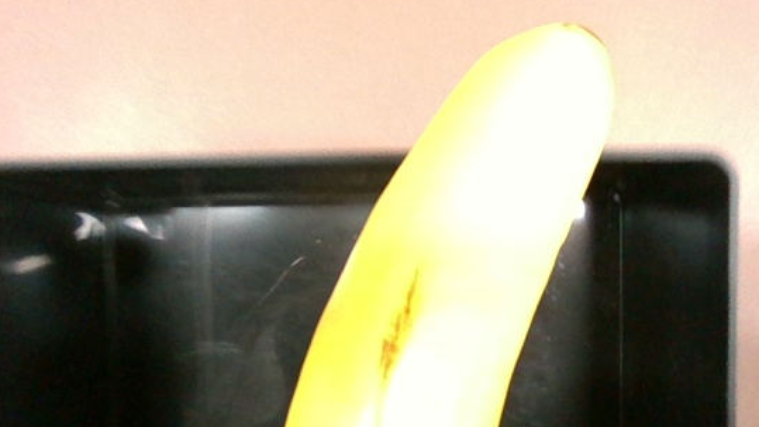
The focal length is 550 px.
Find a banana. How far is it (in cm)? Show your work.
Location: (441, 312)
Edges: (344, 270), (527, 332)
Size in the image = √((527 - 344)² + (332 - 270)²) = 193 px
True size ≈ 3.8 cm
Depth = focal length · true size / size in the image = 550 · 3.8 / 193 = 10.8 cm
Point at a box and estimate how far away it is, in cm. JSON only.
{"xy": [104, 327], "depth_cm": 30.5}
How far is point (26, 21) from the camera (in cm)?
31.5
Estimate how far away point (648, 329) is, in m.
0.280
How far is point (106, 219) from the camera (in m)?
0.307
